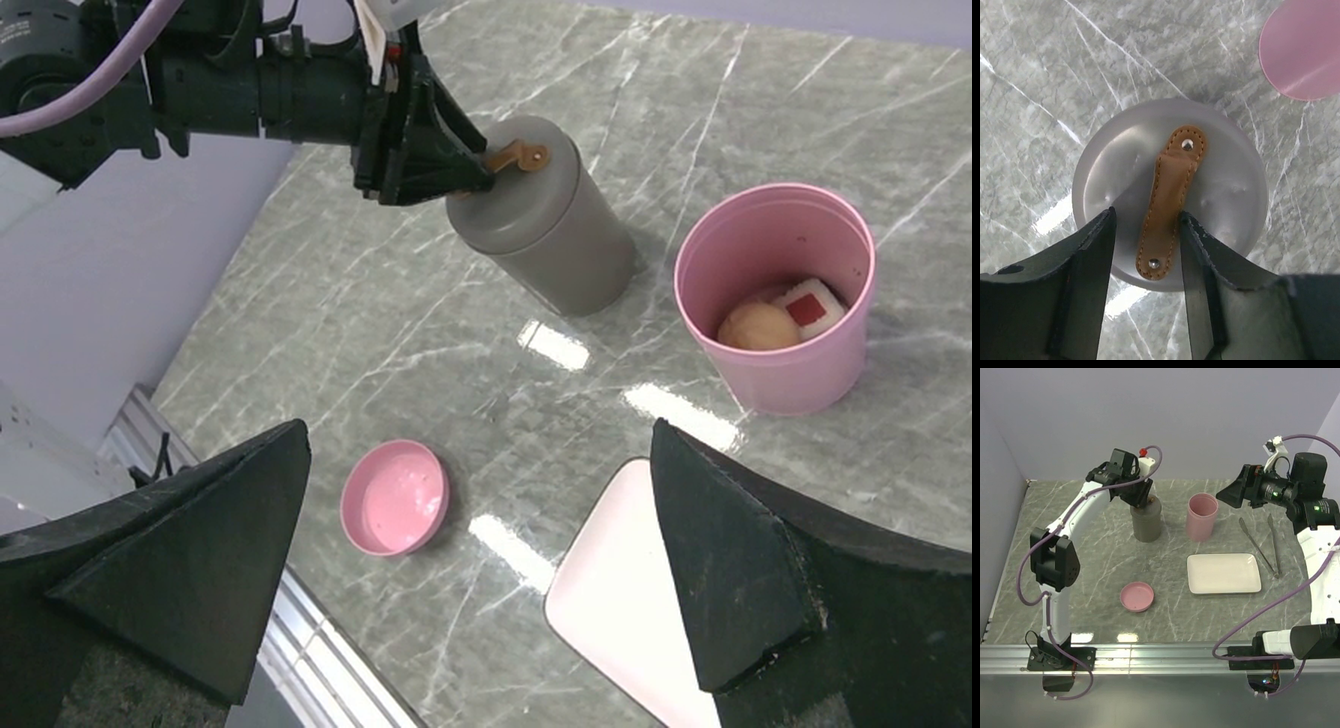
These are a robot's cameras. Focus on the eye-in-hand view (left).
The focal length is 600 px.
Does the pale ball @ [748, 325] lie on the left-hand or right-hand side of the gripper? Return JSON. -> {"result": "right"}
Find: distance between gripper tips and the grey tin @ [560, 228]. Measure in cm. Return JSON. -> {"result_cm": 30.7}
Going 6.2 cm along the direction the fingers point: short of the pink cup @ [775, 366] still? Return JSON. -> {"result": true}
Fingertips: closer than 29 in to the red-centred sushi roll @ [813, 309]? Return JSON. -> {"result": true}
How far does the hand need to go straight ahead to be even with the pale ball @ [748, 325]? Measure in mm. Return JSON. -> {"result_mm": 216}
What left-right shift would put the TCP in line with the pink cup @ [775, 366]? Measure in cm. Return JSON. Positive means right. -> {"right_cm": 16.1}
